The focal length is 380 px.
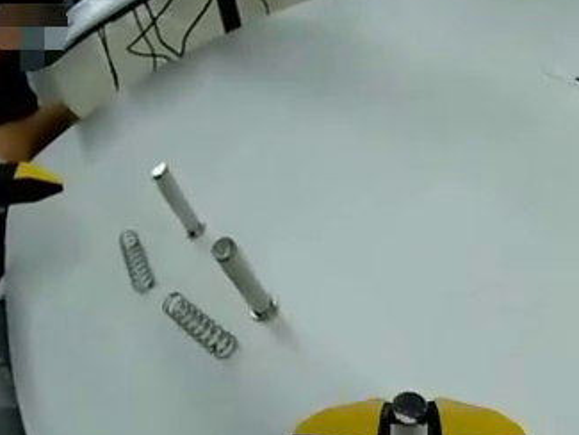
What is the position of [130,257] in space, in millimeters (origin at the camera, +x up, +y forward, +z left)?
(-28, 267, 122)

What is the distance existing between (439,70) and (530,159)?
0.161m

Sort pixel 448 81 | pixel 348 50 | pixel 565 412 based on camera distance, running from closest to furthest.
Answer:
pixel 565 412
pixel 448 81
pixel 348 50

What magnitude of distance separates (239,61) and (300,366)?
0.413m

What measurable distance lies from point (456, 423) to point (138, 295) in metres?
0.221

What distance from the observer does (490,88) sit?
12.02 inches

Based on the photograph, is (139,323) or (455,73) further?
(455,73)

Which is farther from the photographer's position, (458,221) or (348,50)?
(348,50)

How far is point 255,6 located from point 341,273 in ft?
10.684

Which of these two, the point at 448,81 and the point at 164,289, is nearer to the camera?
the point at 164,289

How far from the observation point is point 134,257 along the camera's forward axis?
26.6cm

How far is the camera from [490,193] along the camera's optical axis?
0.220 metres

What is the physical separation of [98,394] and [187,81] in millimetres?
396

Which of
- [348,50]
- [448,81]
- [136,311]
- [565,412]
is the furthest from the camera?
[348,50]

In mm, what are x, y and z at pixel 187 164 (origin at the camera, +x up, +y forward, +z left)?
(47, 331, 93)

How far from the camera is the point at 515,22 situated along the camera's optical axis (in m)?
0.419

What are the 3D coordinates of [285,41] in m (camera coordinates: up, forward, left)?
(0.241, 0.485, 0.017)

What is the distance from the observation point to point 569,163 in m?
0.219

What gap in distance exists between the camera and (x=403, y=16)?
1.560ft

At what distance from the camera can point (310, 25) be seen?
512mm

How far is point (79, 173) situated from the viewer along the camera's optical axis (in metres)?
0.394

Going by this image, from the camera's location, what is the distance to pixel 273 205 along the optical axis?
263mm

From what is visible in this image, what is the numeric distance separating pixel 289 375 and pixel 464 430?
0.114 metres
